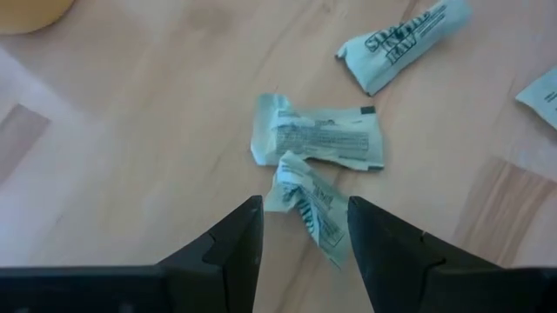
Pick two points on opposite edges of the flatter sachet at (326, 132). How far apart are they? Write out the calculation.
Physical size ≈ 5.9 cm
Edge pixels: (253, 129), (382, 135)
Apparent size = sqrt((382 - 253)^2 + (135 - 129)^2) = 129 px
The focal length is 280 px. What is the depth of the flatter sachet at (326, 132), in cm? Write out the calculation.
Depth = focal length * physical size / apparent size = 280 * 5.9 / 129 = 12.8 cm
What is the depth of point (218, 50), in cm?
14.5
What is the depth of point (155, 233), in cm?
12.5
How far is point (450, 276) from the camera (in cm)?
5.2
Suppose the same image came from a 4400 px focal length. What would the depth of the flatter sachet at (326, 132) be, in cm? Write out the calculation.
Depth = focal length * physical size / apparent size = 4400 * 5.9 / 129 = 201.2 cm
